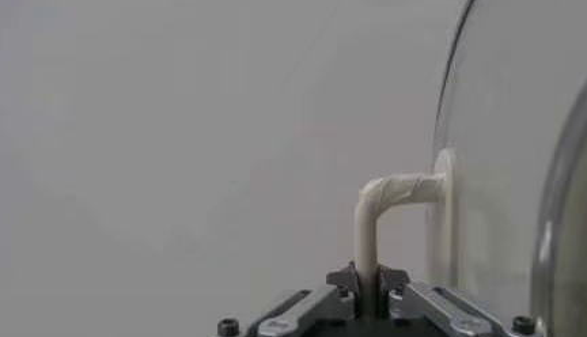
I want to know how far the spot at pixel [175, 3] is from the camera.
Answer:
Around 621 mm.
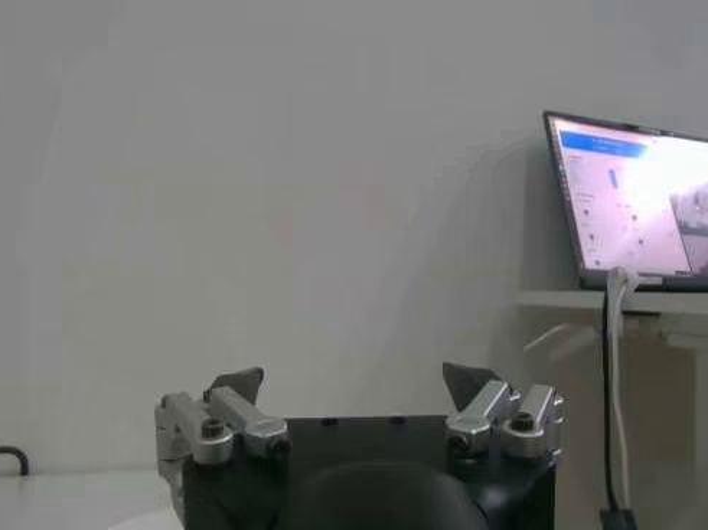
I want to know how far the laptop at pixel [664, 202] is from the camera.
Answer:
Around 680 mm.
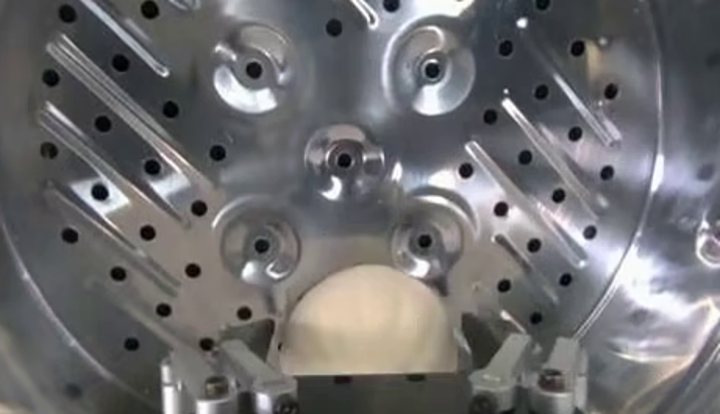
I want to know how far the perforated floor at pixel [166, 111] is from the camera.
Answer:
Around 206 mm.
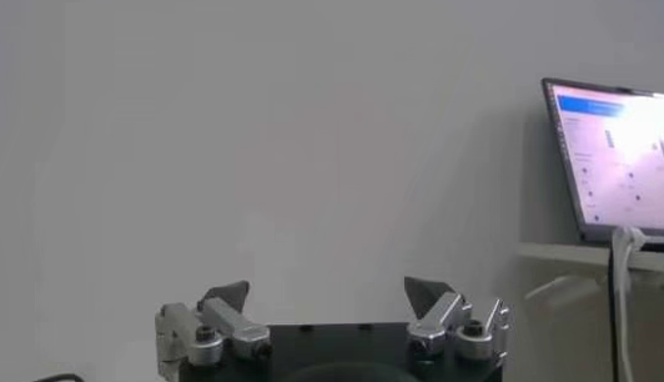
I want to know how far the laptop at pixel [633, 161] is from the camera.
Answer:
Around 622 mm.
